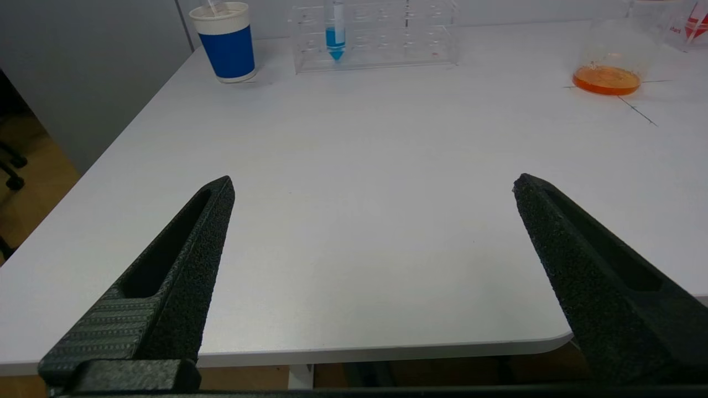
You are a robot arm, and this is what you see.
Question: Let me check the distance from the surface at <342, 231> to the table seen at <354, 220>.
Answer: About 1.6 cm.

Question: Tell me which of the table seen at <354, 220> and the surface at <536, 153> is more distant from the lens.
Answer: I think the surface at <536, 153>.

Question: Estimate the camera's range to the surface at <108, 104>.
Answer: The depth is 83.1 cm.

